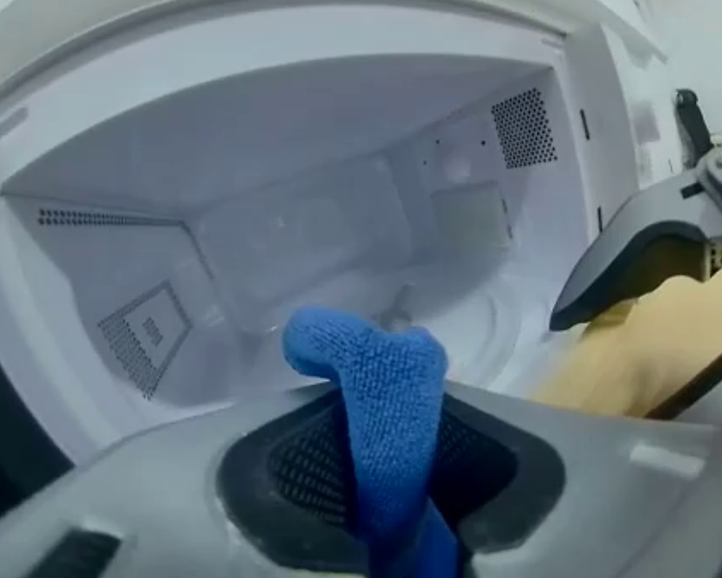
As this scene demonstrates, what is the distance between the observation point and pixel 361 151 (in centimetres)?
30.6

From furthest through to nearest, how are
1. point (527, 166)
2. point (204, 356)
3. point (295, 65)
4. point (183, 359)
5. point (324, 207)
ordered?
1. point (324, 207)
2. point (204, 356)
3. point (183, 359)
4. point (527, 166)
5. point (295, 65)

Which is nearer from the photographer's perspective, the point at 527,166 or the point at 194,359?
the point at 527,166

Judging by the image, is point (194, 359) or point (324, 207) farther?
point (324, 207)

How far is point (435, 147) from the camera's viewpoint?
254 millimetres

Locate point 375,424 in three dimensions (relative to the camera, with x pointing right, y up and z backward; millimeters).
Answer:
(4, -40, -72)

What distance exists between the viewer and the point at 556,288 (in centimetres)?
19.3

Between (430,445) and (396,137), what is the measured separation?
12.09 inches

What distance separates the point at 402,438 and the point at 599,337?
21.9 centimetres

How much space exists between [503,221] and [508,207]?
0.054 ft

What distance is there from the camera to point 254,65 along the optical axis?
0.06m

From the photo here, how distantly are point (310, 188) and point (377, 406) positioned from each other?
0.31m

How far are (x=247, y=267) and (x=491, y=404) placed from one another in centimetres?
32.0

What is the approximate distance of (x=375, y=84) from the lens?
0.10 m

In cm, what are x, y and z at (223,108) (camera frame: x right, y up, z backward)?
(-5.5, 6.8, -8.1)

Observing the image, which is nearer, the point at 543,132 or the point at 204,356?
the point at 543,132

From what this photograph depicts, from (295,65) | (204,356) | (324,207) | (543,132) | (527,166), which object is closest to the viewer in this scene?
(295,65)

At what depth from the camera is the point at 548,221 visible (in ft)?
0.58

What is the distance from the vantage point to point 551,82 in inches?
4.59

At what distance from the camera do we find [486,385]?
0.14 meters

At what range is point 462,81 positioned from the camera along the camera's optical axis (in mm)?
124

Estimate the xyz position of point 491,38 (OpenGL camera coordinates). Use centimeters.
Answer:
(6.6, 13.0, -8.7)

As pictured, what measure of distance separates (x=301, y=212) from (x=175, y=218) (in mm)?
153
